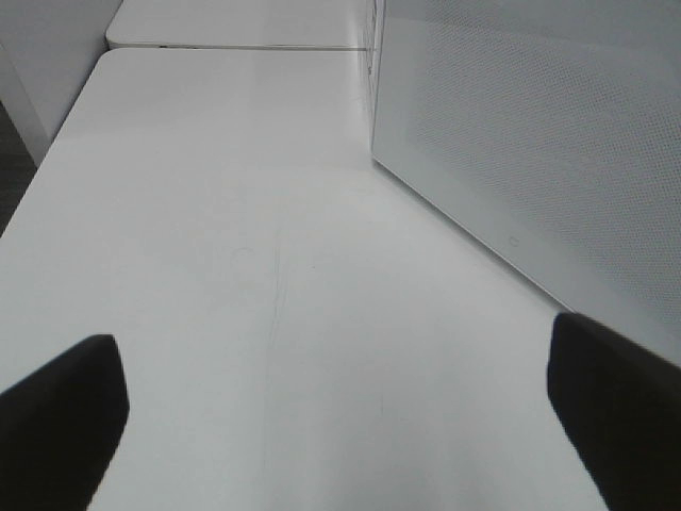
Tell me the depth offset from pixel (294, 418) to pixel (201, 142). (Unit: mm) Don't use digits.
Two hundred seven millimetres.
Tell me the depth offset from pixel (54, 203) to pixel (153, 66). (Unit: mm) Don't use digits.
One hundred seventy millimetres.
Tell me the depth offset from pixel (179, 471) to pixel (433, 142). (Unit: mm) Don't use digits.
One hundred fifteen millimetres.
Now find how far pixel (54, 203) is from pixel (201, 142). (Unit: mm) Don't use digits.
One hundred fifty-eight millimetres.
Pixel (306, 342) — depth? (Unit: mm) Don't use digits.
Four hundred fifteen millimetres.
how far is it pixel (153, 66) to pixel (433, 142)
(Unit: mm) Don't use digits.
Four hundred eleven millimetres.
